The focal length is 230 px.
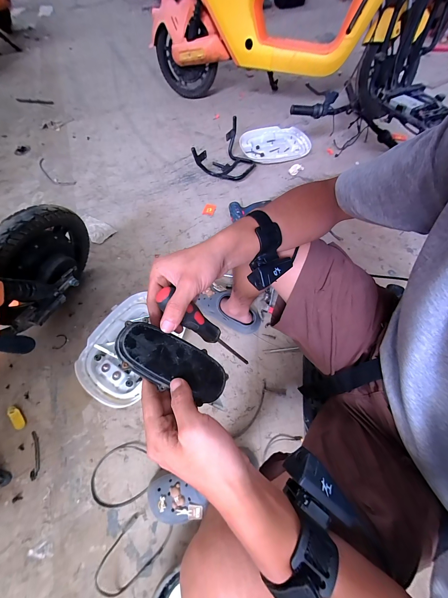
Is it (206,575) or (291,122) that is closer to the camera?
(206,575)

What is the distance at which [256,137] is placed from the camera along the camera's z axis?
130.4cm

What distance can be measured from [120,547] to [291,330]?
642 millimetres

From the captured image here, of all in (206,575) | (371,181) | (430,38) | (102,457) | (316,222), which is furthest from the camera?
(430,38)

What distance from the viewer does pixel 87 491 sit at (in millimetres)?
598

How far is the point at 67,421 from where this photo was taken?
675 millimetres

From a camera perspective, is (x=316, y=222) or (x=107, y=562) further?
(x=107, y=562)

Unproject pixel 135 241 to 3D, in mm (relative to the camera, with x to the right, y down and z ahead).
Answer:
(-368, -239, 964)

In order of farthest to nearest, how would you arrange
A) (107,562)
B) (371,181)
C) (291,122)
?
1. (291,122)
2. (107,562)
3. (371,181)

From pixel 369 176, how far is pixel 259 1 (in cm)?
169.9

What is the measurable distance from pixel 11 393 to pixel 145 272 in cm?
56.1

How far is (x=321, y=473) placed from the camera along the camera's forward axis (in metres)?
0.223

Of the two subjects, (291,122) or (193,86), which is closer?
(291,122)

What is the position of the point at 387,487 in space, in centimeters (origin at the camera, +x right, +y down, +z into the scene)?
(20.0, 23.0, 28.3)

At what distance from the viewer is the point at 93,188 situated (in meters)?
1.145

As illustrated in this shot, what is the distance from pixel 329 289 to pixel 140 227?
0.871 metres

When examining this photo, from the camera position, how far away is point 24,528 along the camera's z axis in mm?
568

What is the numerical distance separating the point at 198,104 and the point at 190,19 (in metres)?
0.380

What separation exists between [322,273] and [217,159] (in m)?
1.141

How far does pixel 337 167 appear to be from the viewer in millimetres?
1214

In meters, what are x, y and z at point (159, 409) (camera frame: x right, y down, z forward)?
(-0.061, 0.105, 0.221)

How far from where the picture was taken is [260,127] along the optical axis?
1345mm

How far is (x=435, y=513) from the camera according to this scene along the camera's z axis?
285mm
